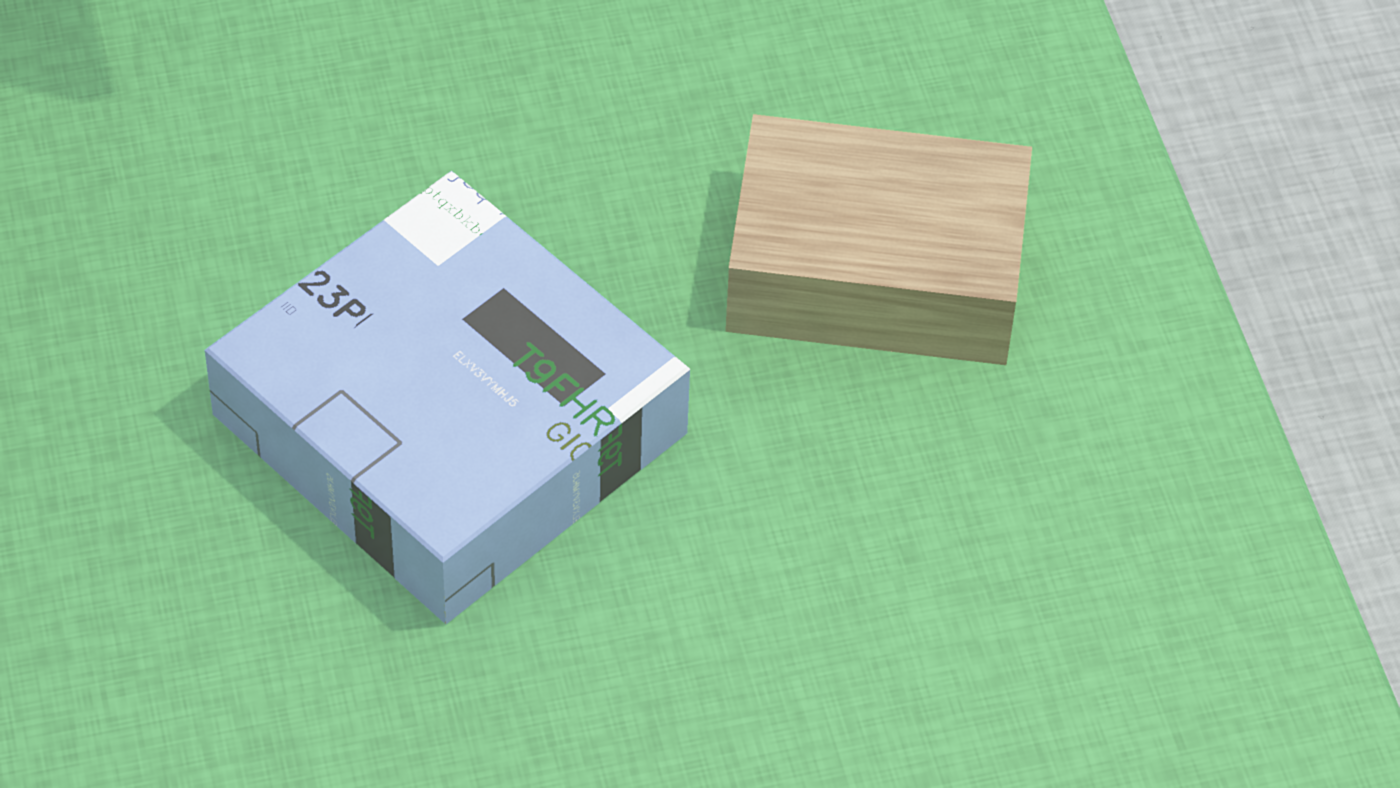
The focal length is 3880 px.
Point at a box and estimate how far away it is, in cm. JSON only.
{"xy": [448, 394], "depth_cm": 94.2}
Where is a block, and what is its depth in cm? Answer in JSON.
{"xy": [878, 239], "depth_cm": 97.7}
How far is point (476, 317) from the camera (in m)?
0.956
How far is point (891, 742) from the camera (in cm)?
92.2
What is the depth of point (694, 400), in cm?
97.9
